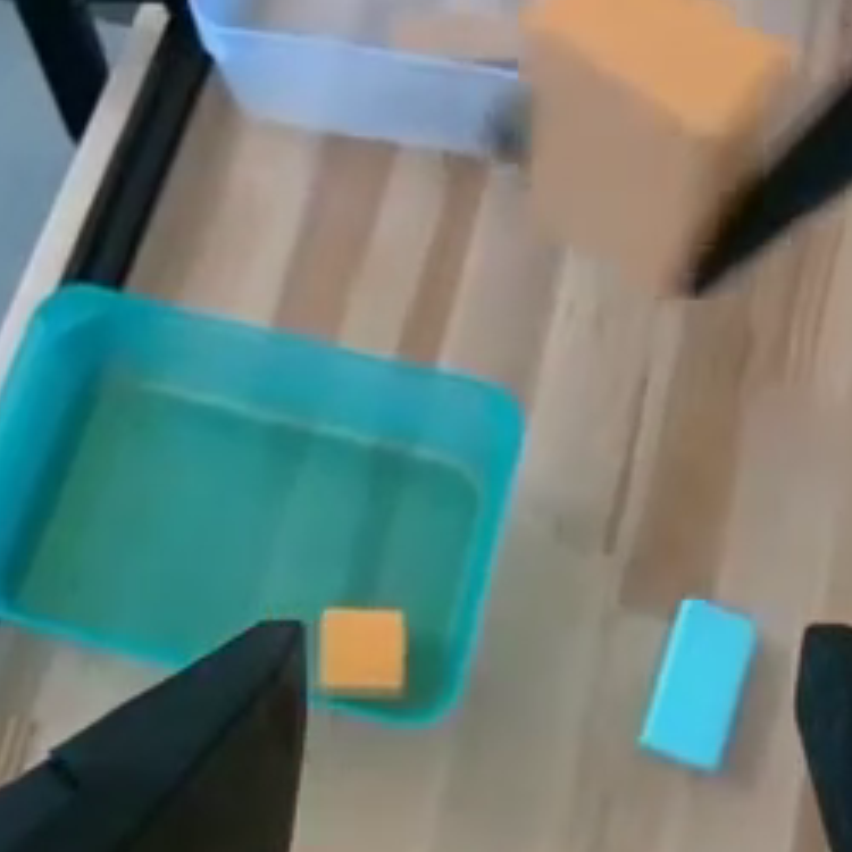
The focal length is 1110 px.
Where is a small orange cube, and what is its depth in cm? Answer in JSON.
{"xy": [362, 632], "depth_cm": 40.6}
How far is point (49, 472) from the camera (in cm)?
43.6
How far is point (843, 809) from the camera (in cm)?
9.7
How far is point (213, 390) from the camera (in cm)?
46.0
